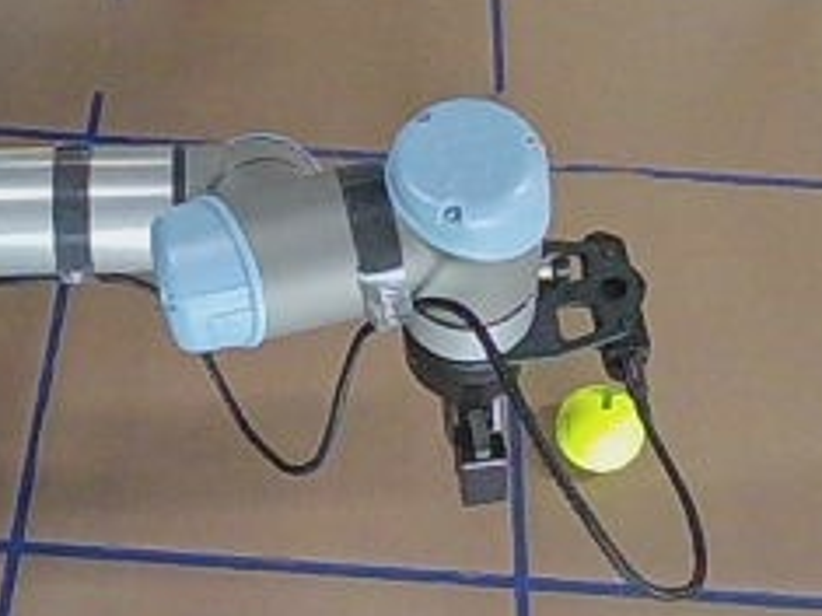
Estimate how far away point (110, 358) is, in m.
1.115
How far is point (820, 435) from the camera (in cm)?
107.6
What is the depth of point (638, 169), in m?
1.232
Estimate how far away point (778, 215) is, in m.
1.203
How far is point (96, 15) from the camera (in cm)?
134.6
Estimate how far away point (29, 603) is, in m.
0.997
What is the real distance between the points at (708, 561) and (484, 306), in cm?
50.2
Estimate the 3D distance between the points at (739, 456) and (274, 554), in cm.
39.4
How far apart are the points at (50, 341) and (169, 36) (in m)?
0.363
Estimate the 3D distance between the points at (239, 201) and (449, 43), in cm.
74.0
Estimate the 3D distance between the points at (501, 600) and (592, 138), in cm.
46.8
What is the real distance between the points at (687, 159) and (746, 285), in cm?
14.1
